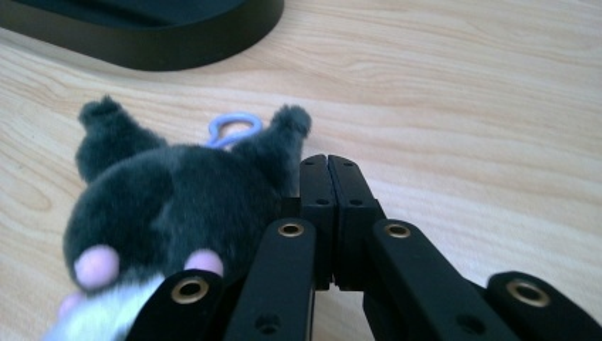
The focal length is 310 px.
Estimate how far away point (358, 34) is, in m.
0.21
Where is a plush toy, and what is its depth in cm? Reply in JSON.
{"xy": [171, 206], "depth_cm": 9.1}
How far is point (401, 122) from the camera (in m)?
0.17
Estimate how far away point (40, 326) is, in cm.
11.8
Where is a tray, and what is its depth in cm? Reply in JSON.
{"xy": [176, 33], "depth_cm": 17.7}
